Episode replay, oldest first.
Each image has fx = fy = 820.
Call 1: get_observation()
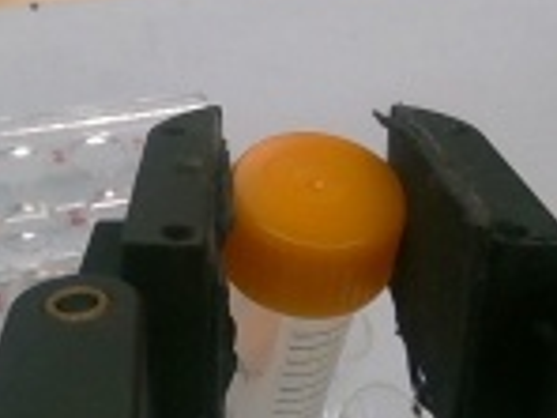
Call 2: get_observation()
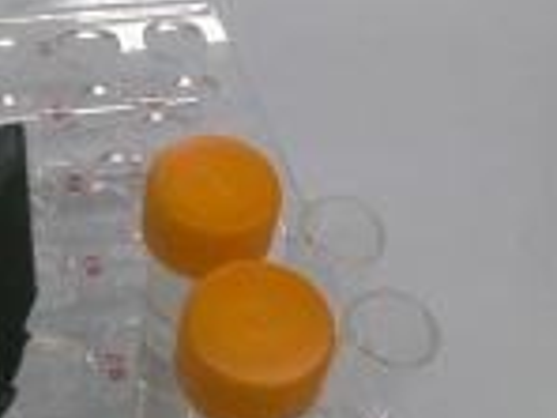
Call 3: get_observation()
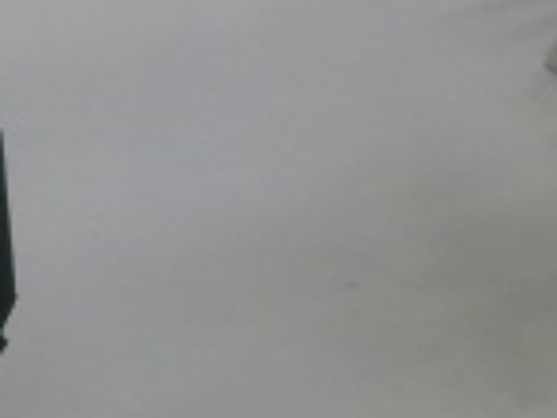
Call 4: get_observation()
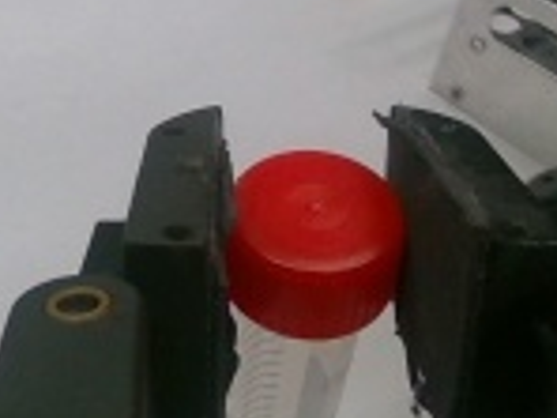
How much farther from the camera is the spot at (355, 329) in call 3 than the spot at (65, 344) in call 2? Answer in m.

0.111 meters.

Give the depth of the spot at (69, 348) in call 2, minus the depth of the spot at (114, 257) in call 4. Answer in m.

0.073 meters.

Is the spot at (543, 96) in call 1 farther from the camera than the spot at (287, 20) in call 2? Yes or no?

Yes.

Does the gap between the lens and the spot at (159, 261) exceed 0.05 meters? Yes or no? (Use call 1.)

Yes.

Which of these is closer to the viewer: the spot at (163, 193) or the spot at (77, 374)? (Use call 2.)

The spot at (163, 193).

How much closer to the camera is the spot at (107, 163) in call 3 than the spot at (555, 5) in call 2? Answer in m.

0.097 meters.

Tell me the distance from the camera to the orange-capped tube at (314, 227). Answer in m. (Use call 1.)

0.096 meters.

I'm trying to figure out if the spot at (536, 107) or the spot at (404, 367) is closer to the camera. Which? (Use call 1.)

The spot at (404, 367).

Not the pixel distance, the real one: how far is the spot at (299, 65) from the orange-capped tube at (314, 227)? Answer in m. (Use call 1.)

0.316 meters.

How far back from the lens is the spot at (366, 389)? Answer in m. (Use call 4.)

0.291 meters.

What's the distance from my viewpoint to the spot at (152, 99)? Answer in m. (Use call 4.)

0.383 meters.

